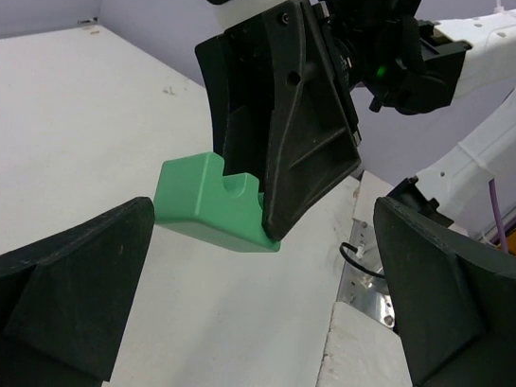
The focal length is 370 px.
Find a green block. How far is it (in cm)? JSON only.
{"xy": [209, 206], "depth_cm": 14.9}
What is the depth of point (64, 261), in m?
0.09
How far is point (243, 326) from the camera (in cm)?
41.8
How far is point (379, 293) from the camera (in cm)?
54.7
